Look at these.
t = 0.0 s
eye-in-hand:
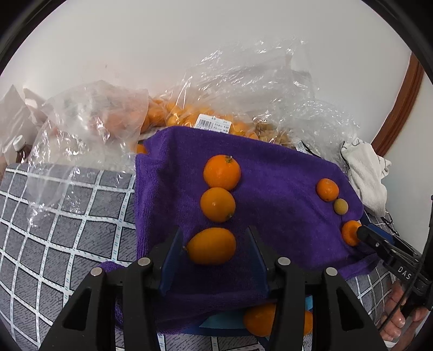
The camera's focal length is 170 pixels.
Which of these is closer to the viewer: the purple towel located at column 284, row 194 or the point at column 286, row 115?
the purple towel located at column 284, row 194
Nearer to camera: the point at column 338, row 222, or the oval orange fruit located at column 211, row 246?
the oval orange fruit located at column 211, row 246
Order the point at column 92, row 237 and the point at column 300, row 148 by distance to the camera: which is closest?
the point at column 92, row 237
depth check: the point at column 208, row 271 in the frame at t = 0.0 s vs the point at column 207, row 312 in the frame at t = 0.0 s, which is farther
the point at column 208, row 271 in the frame at t = 0.0 s
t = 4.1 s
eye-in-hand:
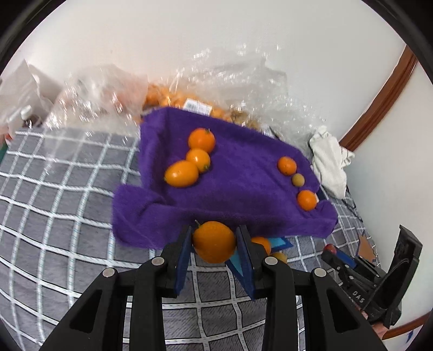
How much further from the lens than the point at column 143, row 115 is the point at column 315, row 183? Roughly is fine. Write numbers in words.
forty-five millimetres
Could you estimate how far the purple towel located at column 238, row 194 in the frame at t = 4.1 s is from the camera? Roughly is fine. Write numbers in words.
two hundred forty millimetres
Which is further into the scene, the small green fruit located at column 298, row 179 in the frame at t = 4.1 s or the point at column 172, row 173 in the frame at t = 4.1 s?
the small green fruit located at column 298, row 179 in the frame at t = 4.1 s
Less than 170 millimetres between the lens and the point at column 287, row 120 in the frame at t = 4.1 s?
no
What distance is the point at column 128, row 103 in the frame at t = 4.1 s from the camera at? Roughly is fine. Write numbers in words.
two hundred twenty-nine millimetres
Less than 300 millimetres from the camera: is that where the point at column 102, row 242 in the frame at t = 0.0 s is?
yes
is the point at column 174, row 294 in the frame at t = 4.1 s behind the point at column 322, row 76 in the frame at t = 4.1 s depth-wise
no
